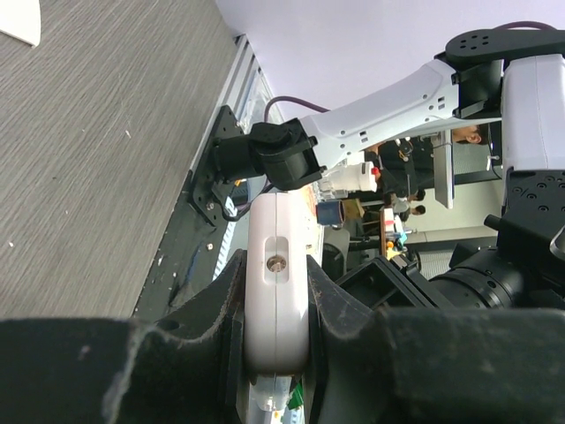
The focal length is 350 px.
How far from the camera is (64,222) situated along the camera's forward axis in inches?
10.98

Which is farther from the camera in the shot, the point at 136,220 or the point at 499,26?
the point at 499,26

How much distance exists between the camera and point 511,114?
13.59 inches

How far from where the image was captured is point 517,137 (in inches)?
12.67

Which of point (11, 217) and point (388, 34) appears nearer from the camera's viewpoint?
point (11, 217)

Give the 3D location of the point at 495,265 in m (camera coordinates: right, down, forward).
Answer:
(0.157, 0.038, 0.254)

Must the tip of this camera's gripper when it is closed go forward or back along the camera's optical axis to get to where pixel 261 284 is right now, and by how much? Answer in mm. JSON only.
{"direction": "back", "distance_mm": 59}

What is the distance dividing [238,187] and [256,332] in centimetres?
49.8

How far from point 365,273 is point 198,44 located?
1.469 ft

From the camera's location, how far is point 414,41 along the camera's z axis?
0.640 meters

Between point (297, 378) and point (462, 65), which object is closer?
point (297, 378)

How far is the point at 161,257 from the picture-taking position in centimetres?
38.1

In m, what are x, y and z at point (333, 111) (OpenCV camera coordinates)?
(0.064, -0.131, 0.443)

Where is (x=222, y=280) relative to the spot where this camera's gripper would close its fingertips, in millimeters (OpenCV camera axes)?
(-16, 3, -39)

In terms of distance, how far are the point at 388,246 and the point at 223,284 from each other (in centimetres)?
307.0

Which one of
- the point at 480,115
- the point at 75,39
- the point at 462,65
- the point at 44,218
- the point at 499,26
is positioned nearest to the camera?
the point at 44,218

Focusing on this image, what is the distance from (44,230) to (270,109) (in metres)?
0.562

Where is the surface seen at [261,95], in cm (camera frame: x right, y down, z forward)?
(-4.4, -24.2, 71.0)

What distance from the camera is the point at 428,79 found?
0.421 m

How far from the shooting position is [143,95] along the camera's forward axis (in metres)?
0.384

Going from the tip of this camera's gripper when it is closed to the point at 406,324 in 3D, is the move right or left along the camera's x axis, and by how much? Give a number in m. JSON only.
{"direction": "right", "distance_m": 0.017}

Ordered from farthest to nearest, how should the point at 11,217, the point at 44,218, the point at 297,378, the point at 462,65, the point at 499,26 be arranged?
the point at 499,26 → the point at 462,65 → the point at 44,218 → the point at 11,217 → the point at 297,378

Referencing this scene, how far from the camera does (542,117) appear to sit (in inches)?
12.81

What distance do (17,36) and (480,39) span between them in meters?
0.468

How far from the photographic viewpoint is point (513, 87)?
14.32 inches

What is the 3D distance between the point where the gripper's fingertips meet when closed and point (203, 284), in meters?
0.317

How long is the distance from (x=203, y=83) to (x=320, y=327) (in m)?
0.493
